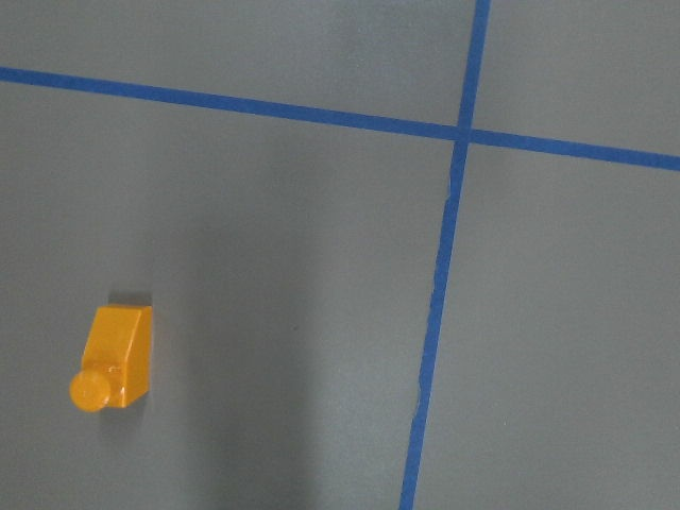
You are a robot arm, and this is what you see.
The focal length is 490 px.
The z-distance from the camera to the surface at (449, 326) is 35.5 centimeters.
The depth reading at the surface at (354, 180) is 35.3 centimeters.
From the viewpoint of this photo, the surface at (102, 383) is 31.0 centimeters away.
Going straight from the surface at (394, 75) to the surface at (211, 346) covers 23.6 centimeters.
